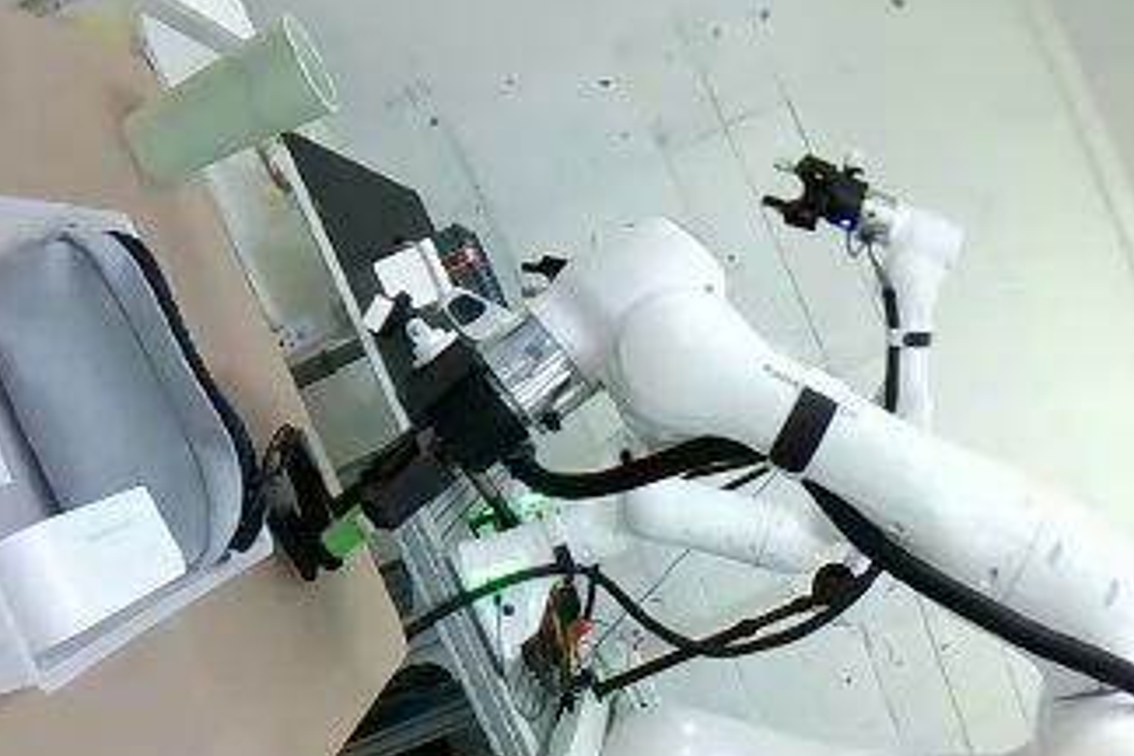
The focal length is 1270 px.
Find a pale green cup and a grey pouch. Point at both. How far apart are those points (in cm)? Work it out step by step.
Pale green cup: at (267, 85), depth ≈ 95.4 cm
Grey pouch: at (113, 397), depth ≈ 64.0 cm
Offset across the image ≈ 28.8 cm
Depth offset = 95.4 - 64.0 = 31.4 cm
Total distance = sqrt(offset across the image^2 + depth offset^2) = sqrt(28.8^2 + 31.4^2) = 42.6 cm
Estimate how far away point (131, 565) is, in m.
0.56
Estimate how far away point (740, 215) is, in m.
3.25
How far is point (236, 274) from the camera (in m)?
1.10
